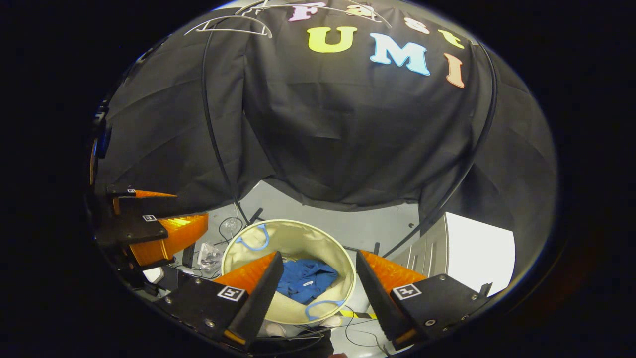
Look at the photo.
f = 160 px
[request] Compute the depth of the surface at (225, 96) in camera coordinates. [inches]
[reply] 29.1 in
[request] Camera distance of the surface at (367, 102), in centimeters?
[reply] 69.7 cm
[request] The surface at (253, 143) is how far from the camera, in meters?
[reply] 1.087 m
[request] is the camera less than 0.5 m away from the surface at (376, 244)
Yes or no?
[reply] no
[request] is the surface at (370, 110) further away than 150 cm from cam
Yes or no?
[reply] no
